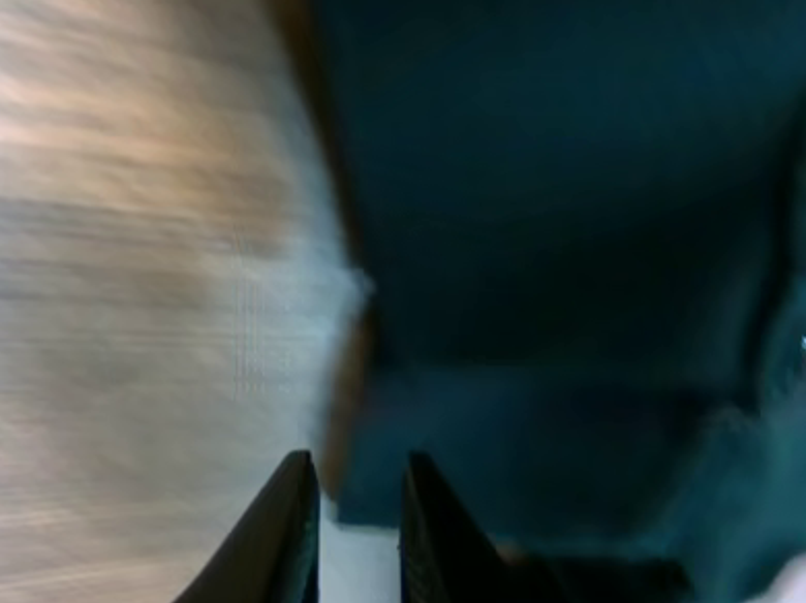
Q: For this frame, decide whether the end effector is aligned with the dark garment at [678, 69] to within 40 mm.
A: No.
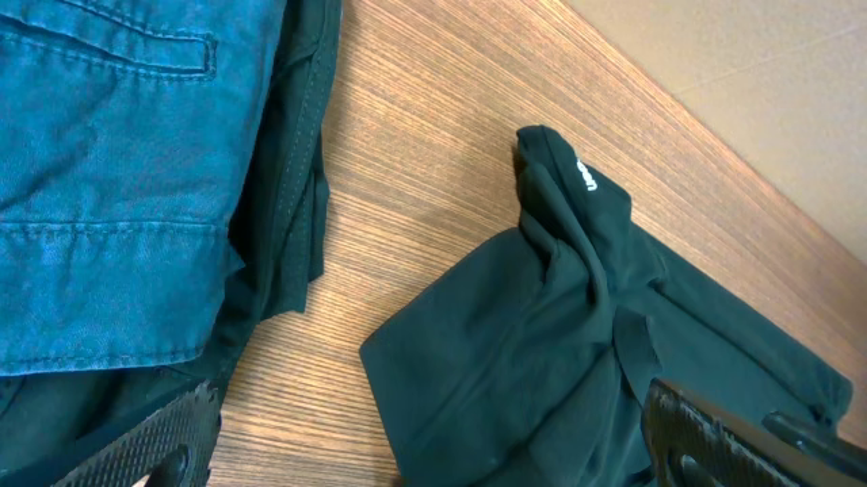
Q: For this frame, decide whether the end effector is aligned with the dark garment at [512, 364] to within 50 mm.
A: No.
